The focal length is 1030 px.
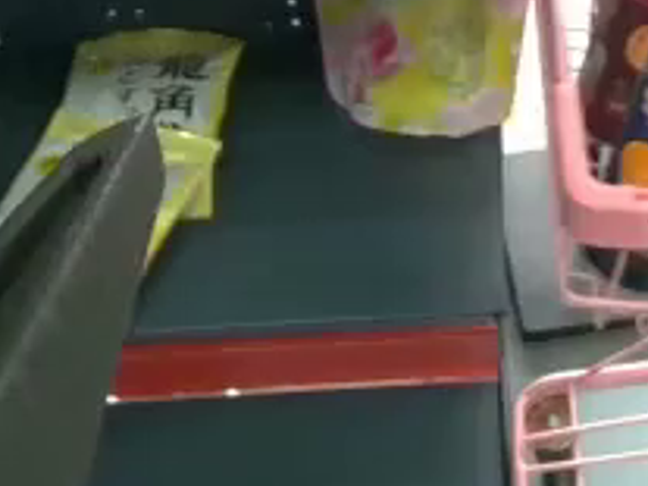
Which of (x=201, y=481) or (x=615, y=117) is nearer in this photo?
(x=615, y=117)

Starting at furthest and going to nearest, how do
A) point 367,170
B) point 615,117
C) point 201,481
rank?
point 201,481, point 367,170, point 615,117

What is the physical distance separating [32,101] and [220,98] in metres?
0.151

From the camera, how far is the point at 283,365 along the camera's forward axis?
674mm

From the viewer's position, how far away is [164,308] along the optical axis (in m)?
0.681

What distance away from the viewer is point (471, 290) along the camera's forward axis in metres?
0.658

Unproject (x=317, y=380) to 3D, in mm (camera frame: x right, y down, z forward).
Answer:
(-2, 89, 678)

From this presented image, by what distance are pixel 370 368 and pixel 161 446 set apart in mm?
441

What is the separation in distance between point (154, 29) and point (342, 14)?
0.185m

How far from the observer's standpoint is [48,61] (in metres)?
0.843

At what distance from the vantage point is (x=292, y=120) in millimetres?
770

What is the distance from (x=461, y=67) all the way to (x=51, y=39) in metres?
0.345

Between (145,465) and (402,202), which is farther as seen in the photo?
(145,465)

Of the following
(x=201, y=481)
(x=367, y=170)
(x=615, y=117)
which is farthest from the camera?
(x=201, y=481)

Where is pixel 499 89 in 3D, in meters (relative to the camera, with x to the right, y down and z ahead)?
(0.124, -0.108, 0.710)

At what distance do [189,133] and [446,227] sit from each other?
19.5 cm

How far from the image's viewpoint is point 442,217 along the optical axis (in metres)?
0.696

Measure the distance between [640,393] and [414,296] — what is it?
563mm

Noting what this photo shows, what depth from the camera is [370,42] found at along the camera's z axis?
2.334 ft

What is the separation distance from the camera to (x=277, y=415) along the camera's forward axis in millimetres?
1049

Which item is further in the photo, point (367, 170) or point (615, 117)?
point (367, 170)

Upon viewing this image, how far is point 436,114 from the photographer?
71.9 cm

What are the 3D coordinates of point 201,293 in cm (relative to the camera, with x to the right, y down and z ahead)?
(-7.7, 3.2, 68.6)
